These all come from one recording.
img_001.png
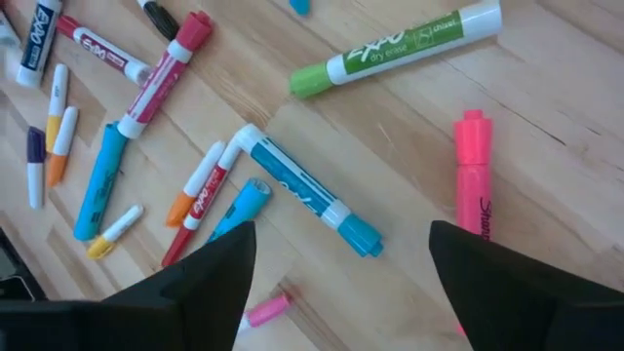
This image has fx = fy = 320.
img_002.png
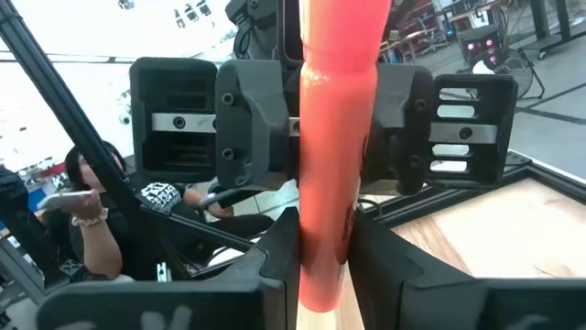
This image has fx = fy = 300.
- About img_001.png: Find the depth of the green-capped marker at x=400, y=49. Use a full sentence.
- The z-distance from the camera to the green-capped marker at x=400, y=49 is 6.8 inches.
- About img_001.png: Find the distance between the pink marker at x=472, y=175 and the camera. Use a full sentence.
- The z-distance from the camera to the pink marker at x=472, y=175 is 6.5 inches.
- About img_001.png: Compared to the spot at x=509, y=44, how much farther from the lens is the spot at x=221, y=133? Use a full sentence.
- The spot at x=221, y=133 sits deeper in the scene than the spot at x=509, y=44, by 3.0 inches.
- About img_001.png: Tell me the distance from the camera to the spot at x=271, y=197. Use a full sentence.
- The scene depth at the spot at x=271, y=197 is 9.0 inches.
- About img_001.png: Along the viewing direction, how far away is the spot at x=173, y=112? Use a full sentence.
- Along the camera's viewing axis, the spot at x=173, y=112 is 10.3 inches out.
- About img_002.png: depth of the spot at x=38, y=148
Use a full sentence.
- The camera's distance to the spot at x=38, y=148 comes out to 148.4 inches.
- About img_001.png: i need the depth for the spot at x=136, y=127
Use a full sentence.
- The image puts the spot at x=136, y=127 at a depth of 10.3 inches.
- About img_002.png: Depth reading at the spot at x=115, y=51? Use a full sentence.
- Looking through the camera, the spot at x=115, y=51 is about 141.6 inches away.
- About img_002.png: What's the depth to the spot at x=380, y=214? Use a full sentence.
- From the lens, the spot at x=380, y=214 is about 23.8 inches away.
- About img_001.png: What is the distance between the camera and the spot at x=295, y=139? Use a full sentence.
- The estimated depth of the spot at x=295, y=139 from the camera is 8.6 inches.
